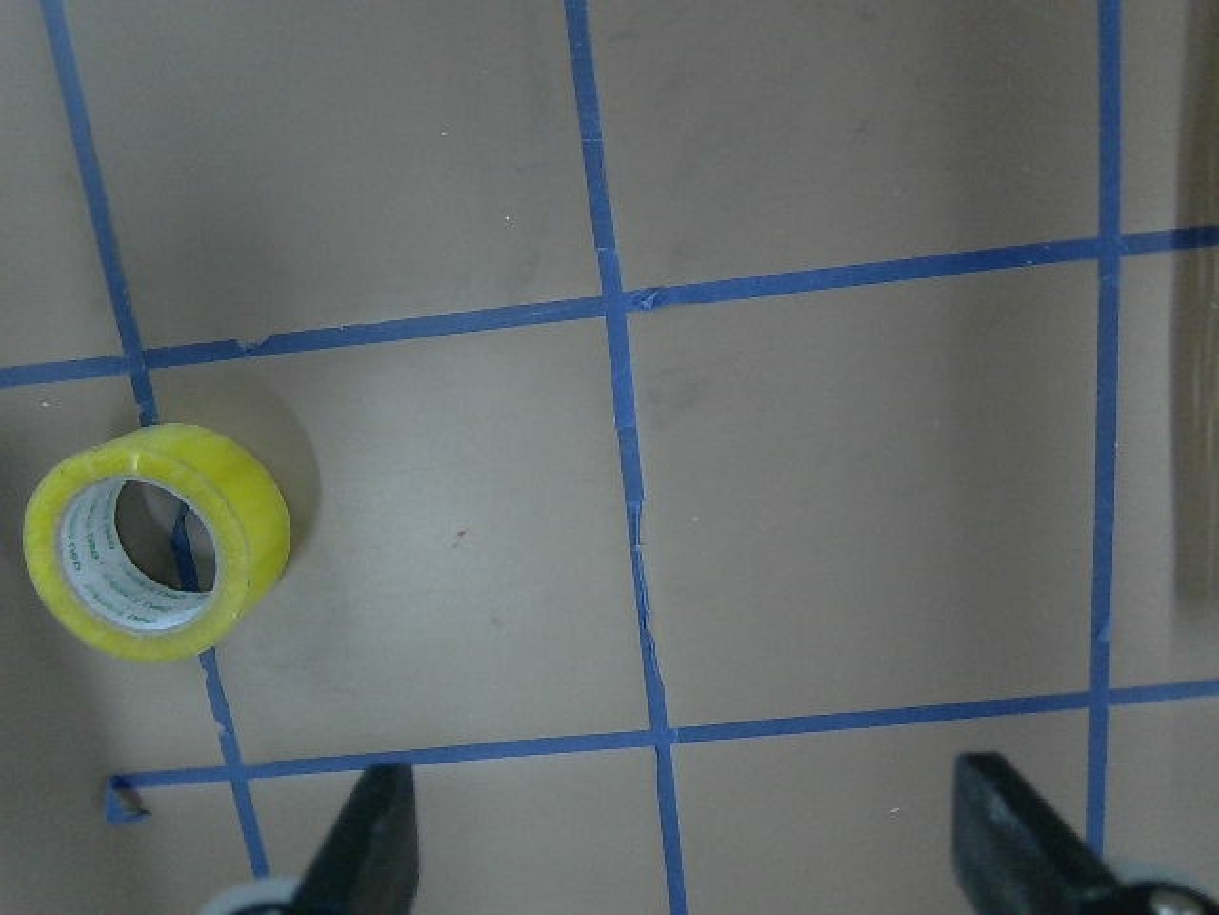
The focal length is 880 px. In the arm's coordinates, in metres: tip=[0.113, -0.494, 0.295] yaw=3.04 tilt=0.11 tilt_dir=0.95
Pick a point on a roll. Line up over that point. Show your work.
Roll: pixel (120, 610)
Where the gripper would land: (670, 461)
Offset right in the picture ≈ -0.279 m
Offset up in the picture ≈ -0.071 m
Picture right, in the arm's axes = (cos(yaw), sin(yaw)) = (cos(3.04), sin(3.04)) = (-0.995, 0.101)
Picture up, in the arm's axes = (-sin(yaw), cos(yaw)) = (-0.101, -0.995)
Move = offset right · picture right + offset up · picture up = -0.279 · (-0.995, 0.101) + (-0.071) · (-0.101, -0.995) = (0.285, 0.042) m
Target = tip + move = (0.113, -0.494) + (0.285, 0.042) = (0.398, -0.452) m
Distance to move = √(0.285² + 0.042²) = 0.288 m
Lined up already (within 0.02 m)? 0.288 ≥ 0.02, so no
